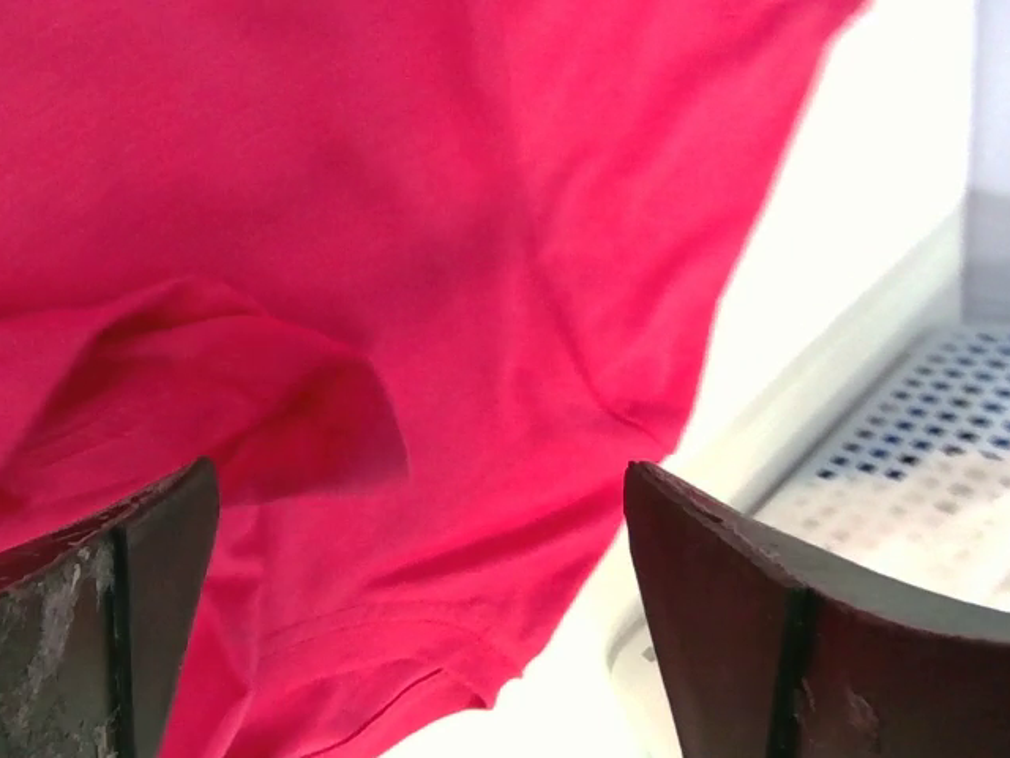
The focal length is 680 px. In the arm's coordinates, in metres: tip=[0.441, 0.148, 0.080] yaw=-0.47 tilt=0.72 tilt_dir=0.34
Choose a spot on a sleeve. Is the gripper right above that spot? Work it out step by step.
Sleeve: at (431, 632)
Spot straight below the gripper: (315, 391)
Gap right in the picture ≈ 0.038 m
Gap up in the picture ≈ -0.102 m
Picture right, in the arm's axes = (cos(yaw), sin(yaw)) = (cos(-0.47), sin(-0.47)) = (0.892, -0.453)
Picture up, in the arm's axes = (-sin(yaw), cos(yaw)) = (0.453, 0.892)
Move = gap right × picture right + gap up × picture up = 0.038 × (0.892, -0.453) + (-0.102) × (0.453, 0.892) = (-0.012, -0.108) m
New position = tip + move = (0.441, 0.148) + (-0.012, -0.108) = (0.429, 0.040) m
Length of the move = √((-0.012)² + (-0.108)²) = 0.109 m
Lined up (within 0.02 m)? 0.109 ≥ 0.02, so no
